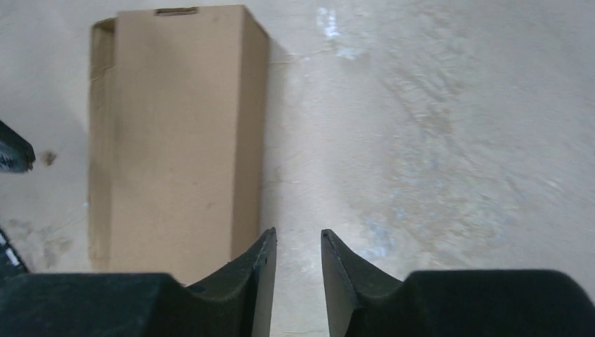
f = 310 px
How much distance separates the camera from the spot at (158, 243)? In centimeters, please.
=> 19.9cm.
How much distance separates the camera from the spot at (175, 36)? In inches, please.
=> 7.5in.
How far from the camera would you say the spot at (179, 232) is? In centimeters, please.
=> 19.6cm.
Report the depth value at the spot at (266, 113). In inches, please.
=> 9.2in.
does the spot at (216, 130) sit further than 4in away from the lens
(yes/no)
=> Yes.
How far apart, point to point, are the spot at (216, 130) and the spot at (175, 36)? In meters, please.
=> 0.066m.
